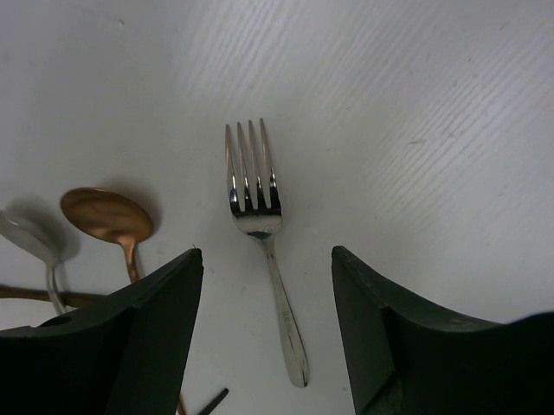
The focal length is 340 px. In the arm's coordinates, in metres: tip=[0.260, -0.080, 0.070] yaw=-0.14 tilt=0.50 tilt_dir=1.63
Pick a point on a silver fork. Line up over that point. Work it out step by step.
Silver fork: at (258, 218)
Where the gripper would land: (276, 220)
Error right in the image ~ -0.009 m
Error up in the image ~ 0.002 m
Image right, in the arm's axes = (cos(yaw), sin(yaw)) = (cos(-0.14), sin(-0.14)) = (0.990, -0.140)
Image up, in the arm's axes = (-sin(yaw), cos(yaw)) = (0.140, 0.990)
Move = error right * image right + error up * image up = -0.009 * (0.990, -0.140) + 0.002 * (0.140, 0.990) = (-0.009, 0.003) m
New position = tip + move = (0.260, -0.080) + (-0.009, 0.003) = (0.251, -0.077) m
Distance to move = sqrt((-0.009)**2 + 0.003**2) = 0.009 m
Lined up before the move (within 0.02 m)? 0.009 < 0.02, so yes
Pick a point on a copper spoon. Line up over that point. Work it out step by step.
Copper spoon: at (108, 216)
Where the gripper would land: (276, 220)
Error right in the image ~ -0.095 m
Error up in the image ~ 0.000 m
Image right, in the arm's axes = (cos(yaw), sin(yaw)) = (cos(-0.14), sin(-0.14)) = (0.990, -0.140)
Image up, in the arm's axes = (-sin(yaw), cos(yaw)) = (0.140, 0.990)
Move = error right * image right + error up * image up = -0.095 * (0.990, -0.140) + 0.000 * (0.140, 0.990) = (-0.094, 0.013) m
New position = tip + move = (0.260, -0.080) + (-0.094, 0.013) = (0.166, -0.067) m
Distance to move = sqrt((-0.094)**2 + 0.013**2) = 0.095 m
Lined up before the move (within 0.02 m)? 0.095 >= 0.02, so no
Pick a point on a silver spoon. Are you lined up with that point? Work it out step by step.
Silver spoon: at (20, 231)
Where the gripper would land: (276, 220)
Error right in the image ~ -0.150 m
Error up in the image ~ -0.010 m
Image right, in the arm's axes = (cos(yaw), sin(yaw)) = (cos(-0.14), sin(-0.14)) = (0.990, -0.140)
Image up, in the arm's axes = (-sin(yaw), cos(yaw)) = (0.140, 0.990)
Move = error right * image right + error up * image up = -0.150 * (0.990, -0.140) + (-0.010) * (0.140, 0.990) = (-0.150, 0.011) m
New position = tip + move = (0.260, -0.080) + (-0.150, 0.011) = (0.110, -0.069) m
Distance to move = sqrt((-0.150)**2 + 0.011**2) = 0.150 m
Lined up (within 0.02 m)? 0.150 >= 0.02, so no
